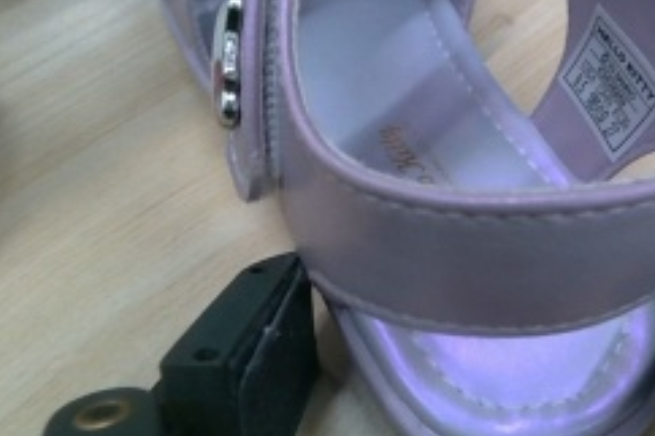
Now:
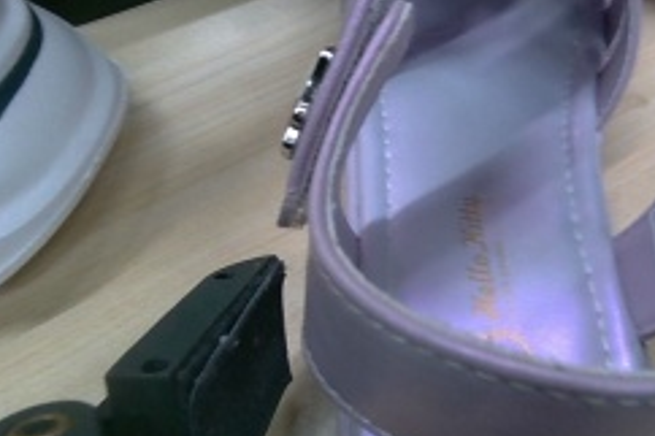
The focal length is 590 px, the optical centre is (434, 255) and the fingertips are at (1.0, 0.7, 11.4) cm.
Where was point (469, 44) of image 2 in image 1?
out of view
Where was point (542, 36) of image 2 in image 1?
out of view
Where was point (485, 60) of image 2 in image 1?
out of view
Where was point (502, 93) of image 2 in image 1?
[364, 23]
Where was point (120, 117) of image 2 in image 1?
out of view
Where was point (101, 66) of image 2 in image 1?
out of view
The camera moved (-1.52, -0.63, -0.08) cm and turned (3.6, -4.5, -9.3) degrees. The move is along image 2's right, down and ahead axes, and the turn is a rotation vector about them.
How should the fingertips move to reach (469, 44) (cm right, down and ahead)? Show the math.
Same point in image 1: out of view, so can't triangulate
Depth by eye ≈ 13.2 cm
Right of the camera = (x - centre x) * depth / focal length = (469 - 434) * 13.2 / 590 = 0.8 cm
Down from the camera = (y - centre y) * depth / focal length = (44 - 255) * 13.2 / 590 = -4.7 cm
Offset = (right, down, depth) - fingertips = (0.8, -4.7, 13.2) - (1.0, 0.7, 11.4) = (-0.2, -5.4, 1.8) cm
Is that point where the fingertips would close? no
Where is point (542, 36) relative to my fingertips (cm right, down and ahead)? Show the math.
Same point in image 1: out of view, so can't triangulate
Depth by eye ≈ 13.1 cm
Right of the camera = (x - centre x) * depth / focal length = (542 - 434) * 13.1 / 590 = 2.4 cm
Down from the camera = (y - centre y) * depth / focal length = (36 - 255) * 13.1 / 590 = -4.9 cm
Offset = (right, down, depth) - fingertips = (2.4, -4.9, 13.1) - (1.0, 0.7, 11.4) = (1.4, -5.6, 1.7) cm
Is that point where the fingertips would close? no
